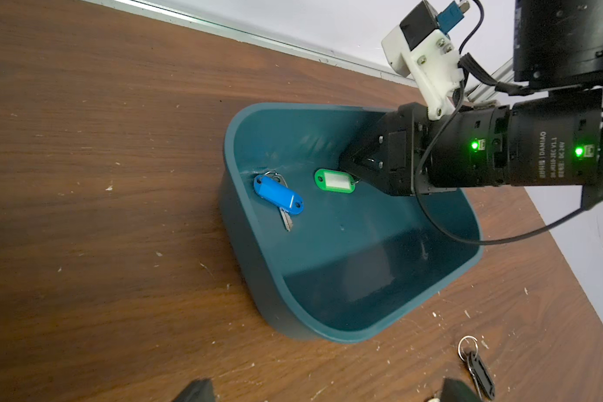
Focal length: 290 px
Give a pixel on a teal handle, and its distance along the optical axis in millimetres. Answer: not in this picture
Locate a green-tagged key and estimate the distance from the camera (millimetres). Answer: [334, 180], 307mm
